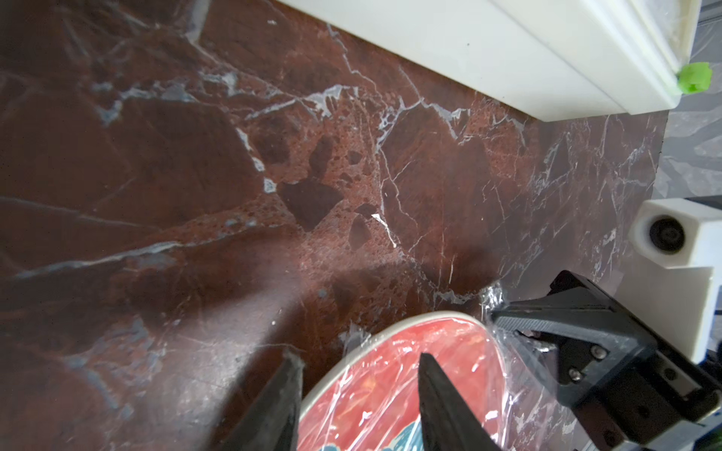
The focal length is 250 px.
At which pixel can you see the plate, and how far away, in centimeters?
(461, 350), 17.2 centimeters

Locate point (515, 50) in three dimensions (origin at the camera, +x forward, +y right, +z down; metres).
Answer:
(0.117, 0.072, -0.075)

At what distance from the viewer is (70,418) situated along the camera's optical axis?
3.53 inches

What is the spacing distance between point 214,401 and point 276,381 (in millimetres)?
61

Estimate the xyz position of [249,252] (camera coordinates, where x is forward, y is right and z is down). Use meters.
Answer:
(0.113, -0.049, 0.012)

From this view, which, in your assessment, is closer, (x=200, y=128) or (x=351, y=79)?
(x=200, y=128)

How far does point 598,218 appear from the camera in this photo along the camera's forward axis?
1.095 ft

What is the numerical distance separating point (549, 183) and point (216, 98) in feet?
0.942

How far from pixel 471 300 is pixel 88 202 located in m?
0.230

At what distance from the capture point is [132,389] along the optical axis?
0.321ft

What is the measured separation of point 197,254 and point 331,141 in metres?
0.076

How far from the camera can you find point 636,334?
5.83 inches

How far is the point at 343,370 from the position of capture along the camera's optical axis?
120 mm

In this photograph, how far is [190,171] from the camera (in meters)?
0.097

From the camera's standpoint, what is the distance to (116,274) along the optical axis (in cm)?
9.0

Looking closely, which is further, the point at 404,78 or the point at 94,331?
the point at 404,78

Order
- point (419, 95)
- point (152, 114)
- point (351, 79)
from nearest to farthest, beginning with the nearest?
1. point (152, 114)
2. point (351, 79)
3. point (419, 95)

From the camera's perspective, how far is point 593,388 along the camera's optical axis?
0.164 metres
